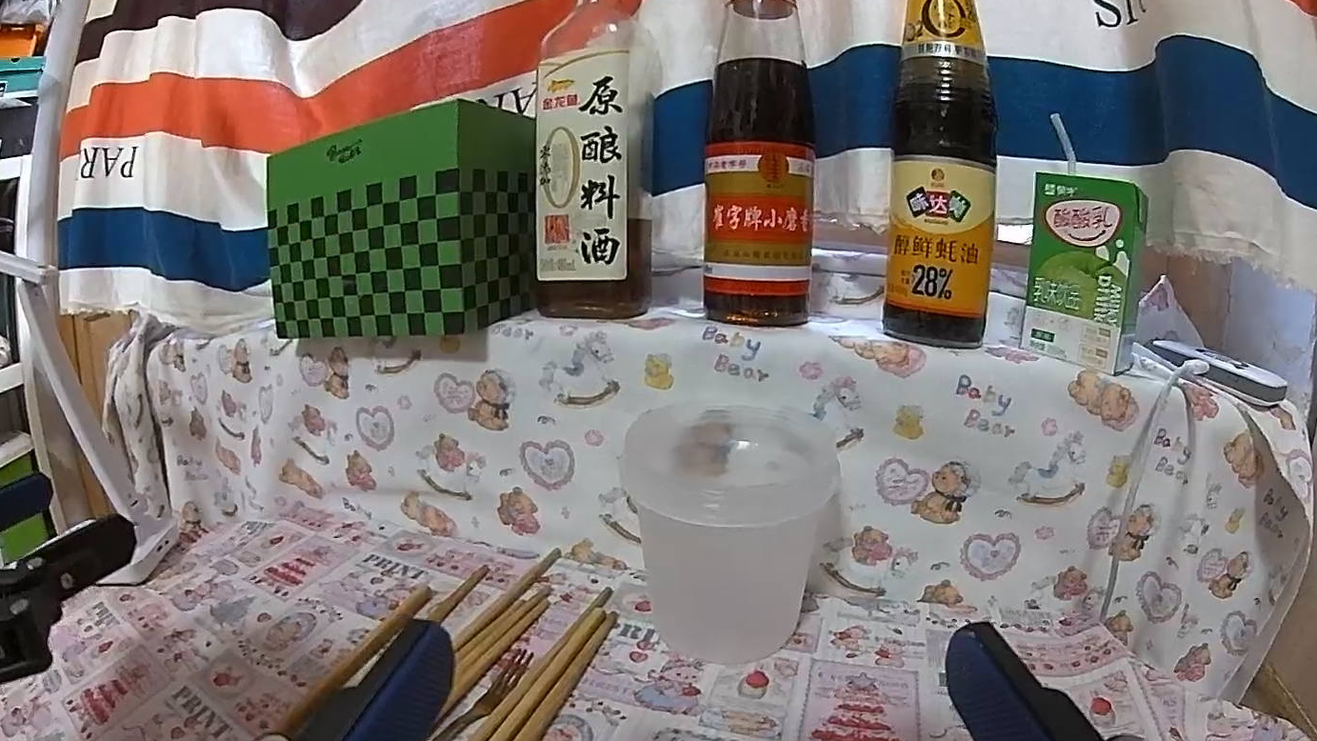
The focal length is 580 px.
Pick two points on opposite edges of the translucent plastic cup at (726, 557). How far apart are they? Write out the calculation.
Actual size: about 13.2 cm
Edge pixels: (724, 665), (731, 403)
Apparent size = sqrt((731 - 724)^2 + (665 - 403)^2) = 262 px
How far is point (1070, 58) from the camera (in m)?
0.24
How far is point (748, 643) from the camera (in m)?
0.26
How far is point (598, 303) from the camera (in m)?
0.33
